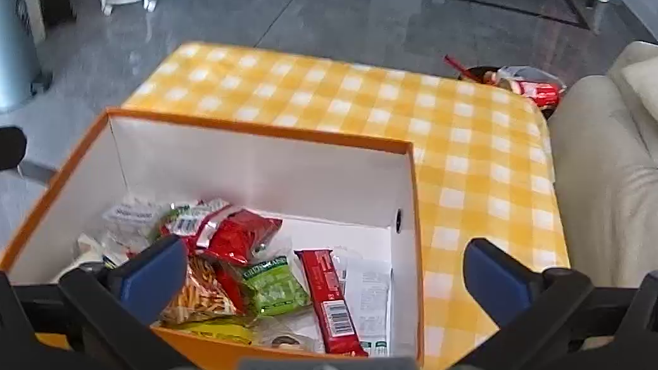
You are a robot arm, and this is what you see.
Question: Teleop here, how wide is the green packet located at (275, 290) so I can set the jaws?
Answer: The green packet located at (275, 290): about 4.1 centimeters.

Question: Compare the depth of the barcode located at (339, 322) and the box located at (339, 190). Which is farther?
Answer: The box is the more distant one.

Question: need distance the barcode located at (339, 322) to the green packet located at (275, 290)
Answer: My estimate is 5.9 centimeters.

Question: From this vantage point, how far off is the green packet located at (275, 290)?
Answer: Around 37.8 centimeters.

